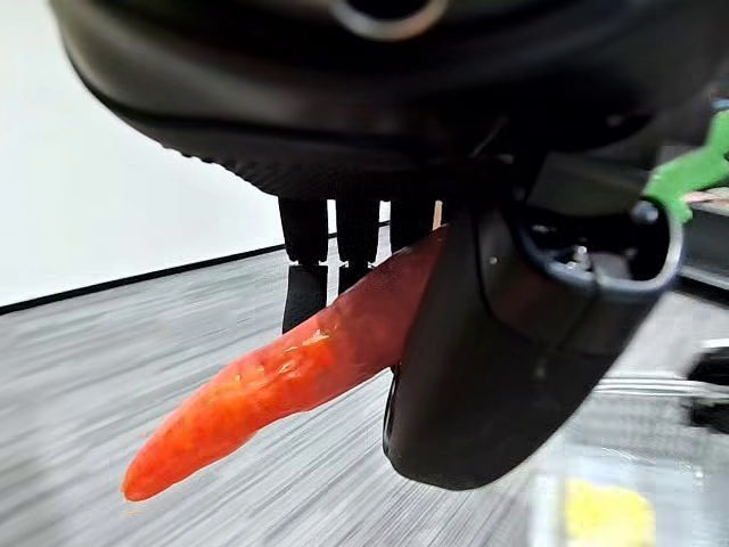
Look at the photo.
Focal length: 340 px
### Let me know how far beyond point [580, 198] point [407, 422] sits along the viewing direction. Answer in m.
0.027 m

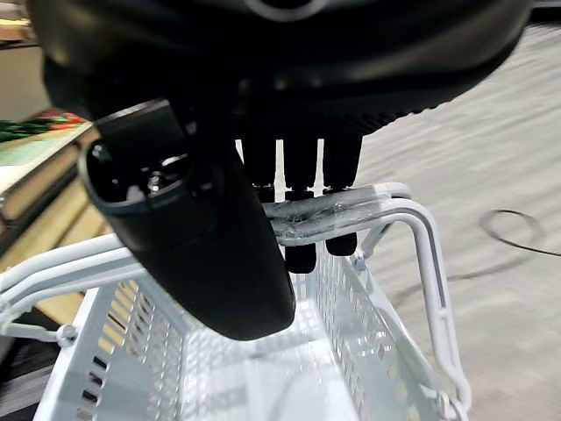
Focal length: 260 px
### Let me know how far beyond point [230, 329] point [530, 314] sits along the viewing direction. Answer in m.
0.573 m

